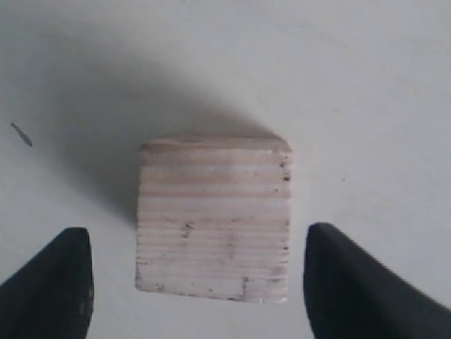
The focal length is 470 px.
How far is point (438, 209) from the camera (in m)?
0.191
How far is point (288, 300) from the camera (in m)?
0.201
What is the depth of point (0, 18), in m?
0.218
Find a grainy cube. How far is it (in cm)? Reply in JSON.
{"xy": [214, 195], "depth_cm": 15.5}
